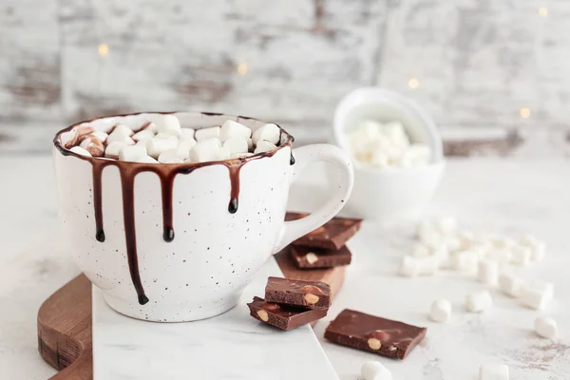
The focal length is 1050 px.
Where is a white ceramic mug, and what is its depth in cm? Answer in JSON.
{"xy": [196, 220], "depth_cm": 46.0}
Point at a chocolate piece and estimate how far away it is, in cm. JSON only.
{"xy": [373, 333], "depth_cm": 50.6}
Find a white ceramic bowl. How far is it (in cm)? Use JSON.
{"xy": [395, 181], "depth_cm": 69.3}
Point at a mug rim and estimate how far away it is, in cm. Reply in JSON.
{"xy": [182, 164], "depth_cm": 45.2}
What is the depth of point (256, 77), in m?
0.93
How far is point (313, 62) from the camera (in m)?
0.93
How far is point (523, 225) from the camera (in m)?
0.72
